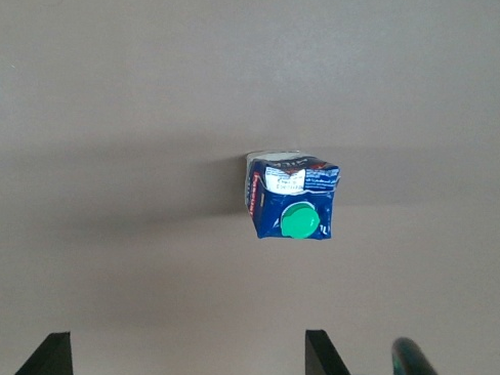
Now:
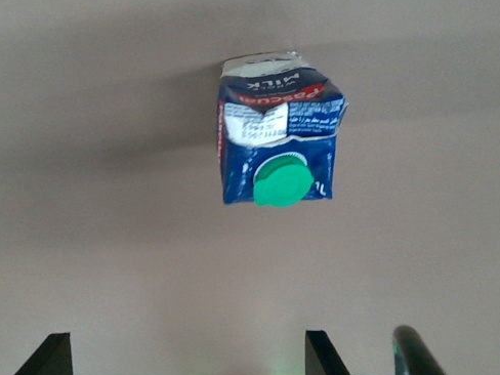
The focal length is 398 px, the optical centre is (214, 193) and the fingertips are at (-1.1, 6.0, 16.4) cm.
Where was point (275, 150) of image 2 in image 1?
[296, 198]
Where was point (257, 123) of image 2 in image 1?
[286, 179]
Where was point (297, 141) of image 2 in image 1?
[310, 193]
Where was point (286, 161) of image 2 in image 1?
[303, 206]
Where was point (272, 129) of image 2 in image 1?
[295, 184]
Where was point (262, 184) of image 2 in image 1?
[287, 220]
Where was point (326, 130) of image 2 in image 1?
[328, 187]
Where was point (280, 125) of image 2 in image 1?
[300, 182]
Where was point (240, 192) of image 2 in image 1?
[272, 224]
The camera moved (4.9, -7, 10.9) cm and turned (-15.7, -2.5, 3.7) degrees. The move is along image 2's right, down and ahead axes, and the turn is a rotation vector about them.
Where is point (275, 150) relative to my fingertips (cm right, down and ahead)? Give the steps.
Same point in image 1: (296, 198)
Lens distortion: small
Without the rotation = (296, 198) rotated by (15.7, 2.5, -3.7) degrees = (314, 80)
Shift in y = 80 - 150 = -70 px
Pixels from centre = 80 - 193 = -113 px
Depth = (focal length * move down - pixels from centre * move ahead) / shift = (398 * (-7) - (-113) * 10.9) / (-70) = (-2786 - (-1231.7)) / (-70) = -1554.3 / (-70) = 22.2 cm
Right of the camera = (x - centre x) * depth / focal length = (275 - 214) * 22.2 / 398 = 3.4 cm
Down from the camera = (y - centre y) * depth / focal length = (150 - 193) * 22.2 / 398 = -2.4 cm
From the fingertips = (right, down, depth) - fingertips = (3.4, -2.4, 22.2) - (-1.1, 6.0, 16.4) = (4.5, -8.4, 5.8) cm
Between the fingers? no
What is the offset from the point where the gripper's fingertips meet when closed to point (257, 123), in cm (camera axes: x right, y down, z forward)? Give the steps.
Same point in image 1: (286, 179)
Lens distortion: small
Without the rotation = (286, 179) rotated by (15.7, 2.5, -3.7) degrees = (304, 60)
Shift in y = 60 - 123 = -63 px
Pixels from centre = 60 - 193 = -133 px
Depth = (focal length * move down - pixels from centre * move ahead) / shift = (398 * (-7) - (-133) * 10.9) / (-63) = (-2786 - (-1449.7)) / (-63) = -1336.3 / (-63) = 21.2 cm
Right of the camera = (x - centre x) * depth / focal length = (257 - 214) * 21.2 / 398 = 2.3 cm
Down from the camera = (y - centre y) * depth / focal length = (123 - 193) * 21.2 / 398 = -3.7 cm
From the fingertips = (right, down, depth) - fingertips = (2.3, -3.7, 21.2) - (-1.1, 6.0, 16.4) = (3.4, -9.7, 4.8) cm
Between the fingers? no
